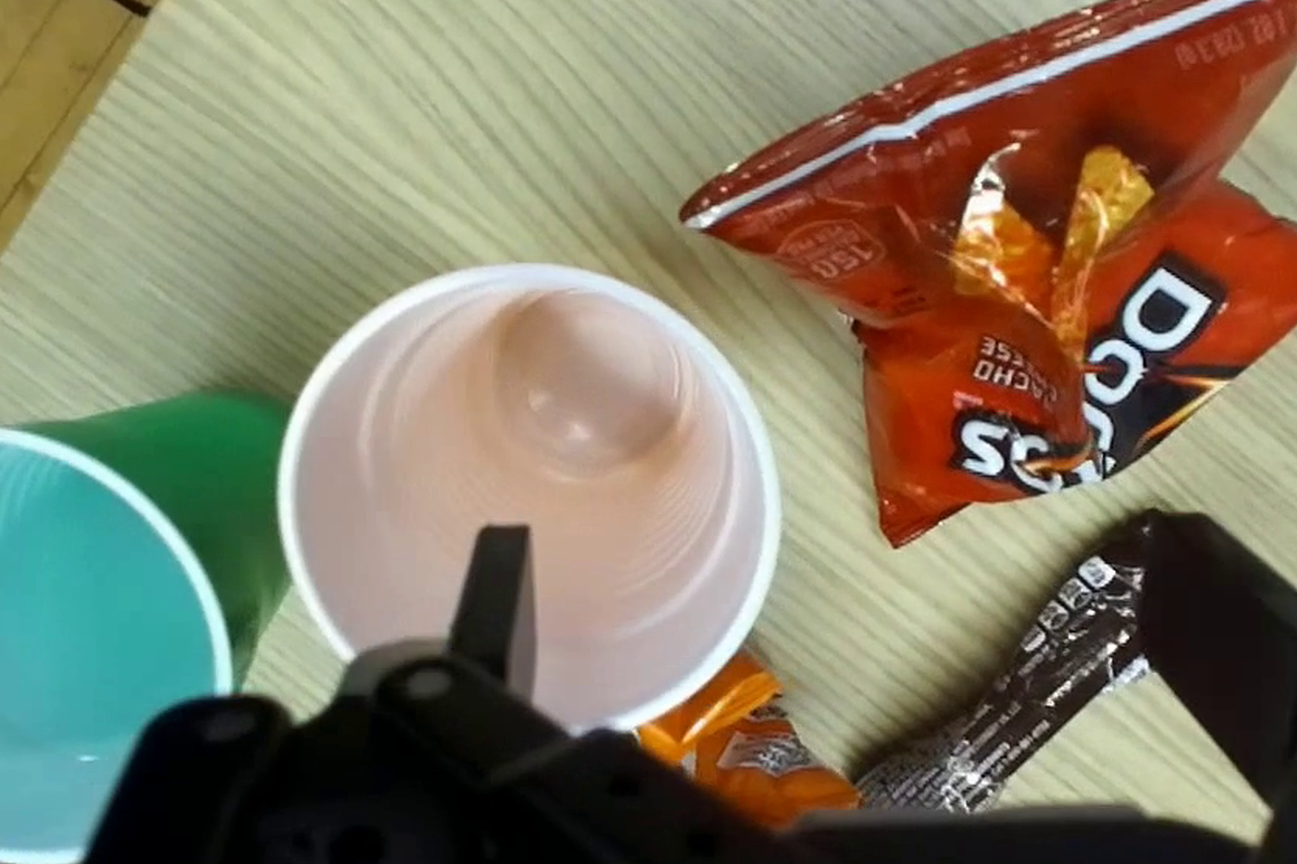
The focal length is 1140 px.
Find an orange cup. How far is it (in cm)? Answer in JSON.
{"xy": [556, 496], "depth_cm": 32.7}
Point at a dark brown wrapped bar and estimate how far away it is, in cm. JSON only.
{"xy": [1027, 692], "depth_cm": 32.6}
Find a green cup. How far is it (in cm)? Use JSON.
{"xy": [11, 637], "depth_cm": 25.9}
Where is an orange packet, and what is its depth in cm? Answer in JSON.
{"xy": [761, 760], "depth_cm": 30.6}
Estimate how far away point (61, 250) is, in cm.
32.4
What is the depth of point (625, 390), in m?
0.324
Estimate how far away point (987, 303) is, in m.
0.236
